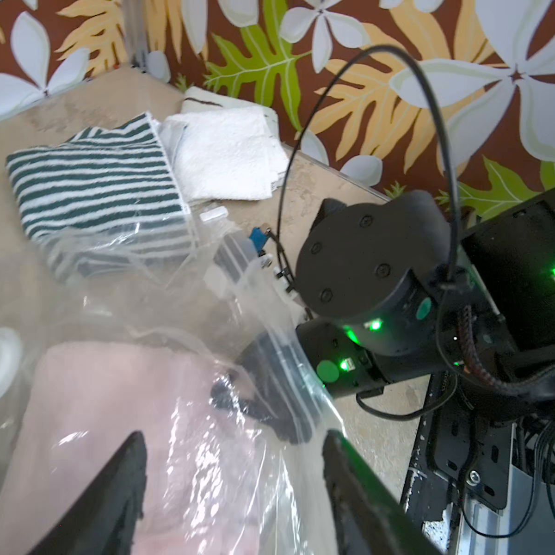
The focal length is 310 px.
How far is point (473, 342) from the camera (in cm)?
14.4
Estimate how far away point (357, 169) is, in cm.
59.3
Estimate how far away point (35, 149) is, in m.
0.407
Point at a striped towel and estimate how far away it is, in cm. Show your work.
Position in the image: (104, 211)
Endpoints: (21, 223), (176, 182)
Size in pixels = √((176 − 21)² + (223 − 182)²) = 160 px
Real size ≈ 19.0 cm
Depth = focal length × real size ÷ size in pixels = 310 × 19.0 ÷ 160 = 36.8 cm
